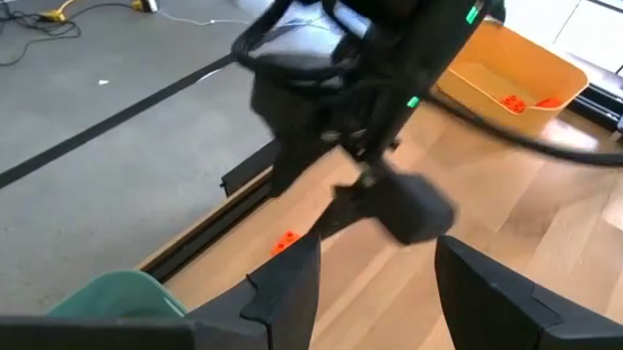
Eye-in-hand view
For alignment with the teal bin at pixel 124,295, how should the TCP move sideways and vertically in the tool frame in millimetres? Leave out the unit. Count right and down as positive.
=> (-203, 143)
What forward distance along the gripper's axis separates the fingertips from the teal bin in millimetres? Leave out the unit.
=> 171
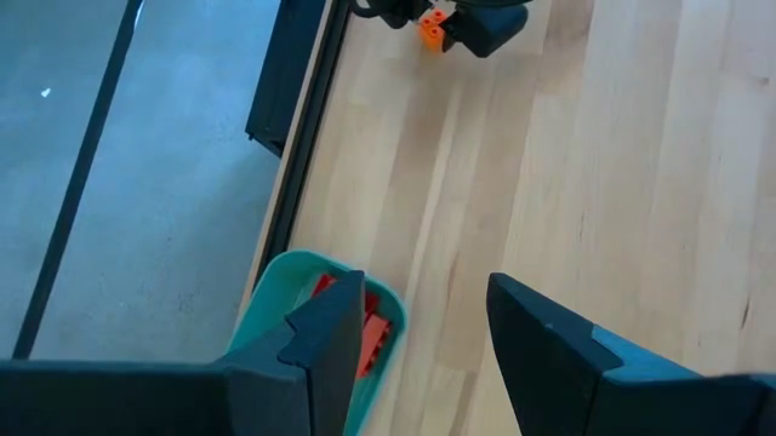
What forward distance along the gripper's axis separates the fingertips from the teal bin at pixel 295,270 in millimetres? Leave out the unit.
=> 268
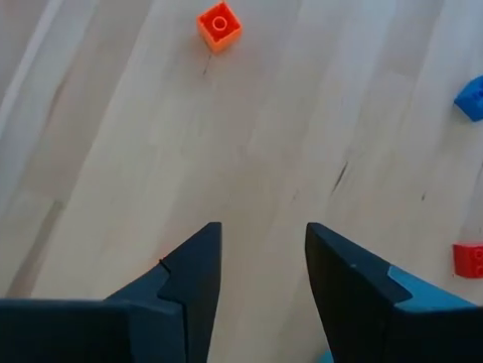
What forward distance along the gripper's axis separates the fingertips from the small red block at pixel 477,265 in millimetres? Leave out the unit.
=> 174
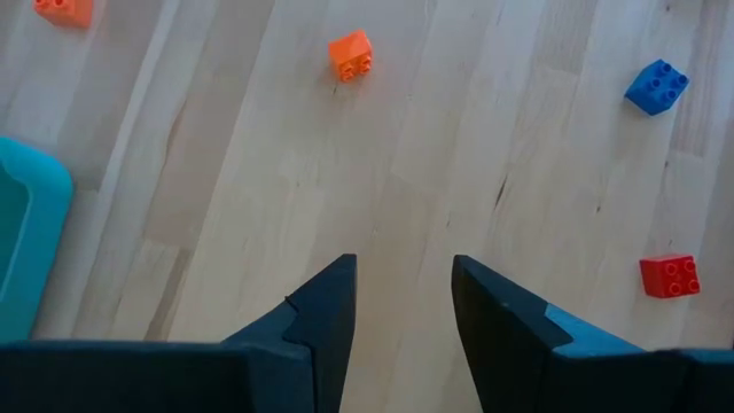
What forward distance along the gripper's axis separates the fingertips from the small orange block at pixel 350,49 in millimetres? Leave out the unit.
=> 242
